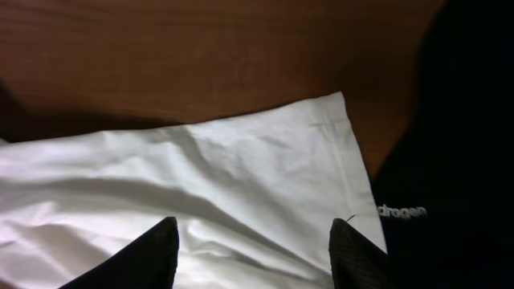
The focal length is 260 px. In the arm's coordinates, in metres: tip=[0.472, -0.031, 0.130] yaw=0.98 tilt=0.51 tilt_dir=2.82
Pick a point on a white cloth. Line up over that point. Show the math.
White cloth: at (255, 176)
Spot straight below the gripper: (278, 192)
Offset right in the image ≈ -0.020 m
Offset up in the image ≈ 0.014 m
Image right, in the arm's axes = (cos(yaw), sin(yaw)) = (cos(0.98), sin(0.98)) = (0.557, 0.830)
Image up, in the arm's axes = (-sin(yaw), cos(yaw)) = (-0.830, 0.557)
Move = offset right × image right + offset up × image up = -0.020 × (0.557, 0.830) + 0.014 × (-0.830, 0.557) = (-0.023, -0.009) m
New position = tip + move = (0.472, -0.031) + (-0.023, -0.009) = (0.449, -0.040) m
Length of the move = √((-0.023)² + (-0.009)²) = 0.025 m
Lined up before moving (within 0.02 m)? 0.025 ≥ 0.02, so no
